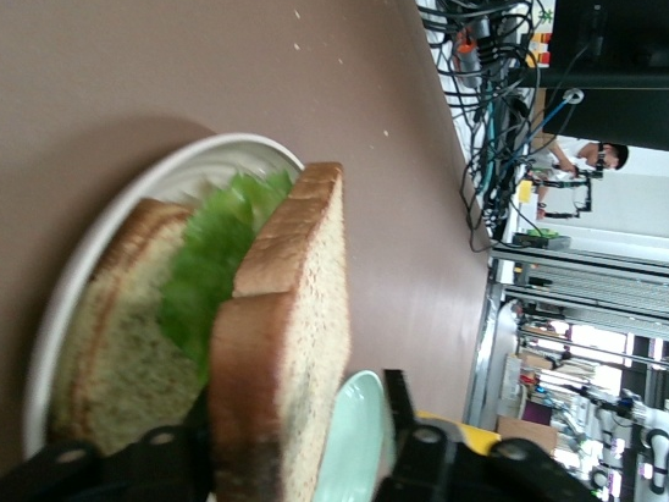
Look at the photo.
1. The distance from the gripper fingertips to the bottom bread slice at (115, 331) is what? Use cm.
~7.1 cm
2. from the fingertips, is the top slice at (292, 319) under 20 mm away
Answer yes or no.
no
